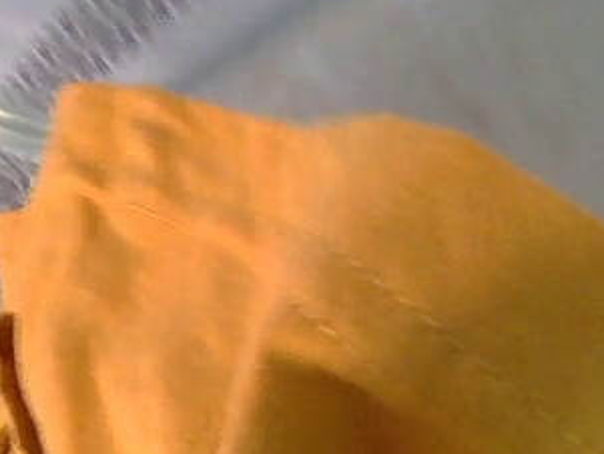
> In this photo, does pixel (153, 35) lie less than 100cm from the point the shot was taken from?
yes
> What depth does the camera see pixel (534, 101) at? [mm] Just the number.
324
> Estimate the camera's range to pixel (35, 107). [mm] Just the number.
791
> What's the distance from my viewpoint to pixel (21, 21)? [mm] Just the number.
639
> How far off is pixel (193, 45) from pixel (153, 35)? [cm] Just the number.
3.3
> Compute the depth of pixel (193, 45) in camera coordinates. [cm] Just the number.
63.8
